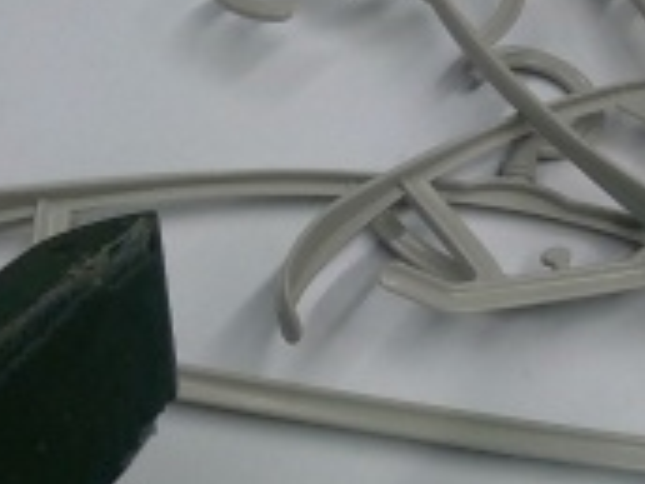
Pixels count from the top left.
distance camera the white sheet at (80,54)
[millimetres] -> 369mm
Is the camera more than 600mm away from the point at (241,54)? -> no
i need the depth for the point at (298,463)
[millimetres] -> 248mm
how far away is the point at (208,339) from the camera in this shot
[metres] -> 0.278m
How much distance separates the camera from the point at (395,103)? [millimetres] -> 345mm
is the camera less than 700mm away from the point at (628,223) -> yes
